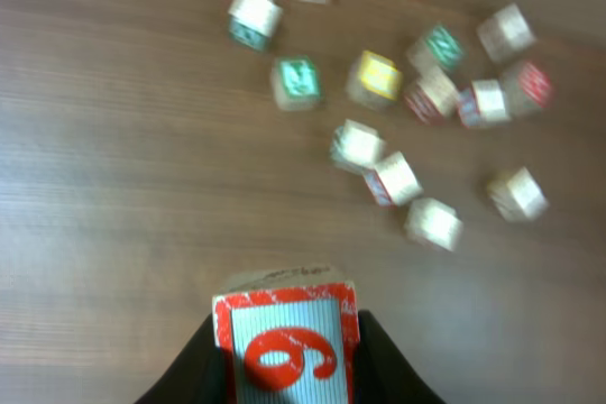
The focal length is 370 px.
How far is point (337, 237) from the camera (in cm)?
33.2
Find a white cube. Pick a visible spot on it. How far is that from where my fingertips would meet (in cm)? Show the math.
Where the fingertips would meet: at (286, 332), depth ≈ 9.5 cm
White cube: at (515, 191), depth ≈ 34.9 cm
Forward = object depth - fingertip depth = 34.9 - 9.5 = 25.4 cm
Right of the fingertips ≈ 21.8 cm
Down from the fingertips ≈ -4.5 cm
Straight-line distance = sqrt(forward^2 + right^2 + down^2) = sqrt(25.4^2 + 21.8^2 + (-4.5)^2) = 33.8 cm
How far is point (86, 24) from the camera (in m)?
0.305
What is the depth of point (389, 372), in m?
0.063
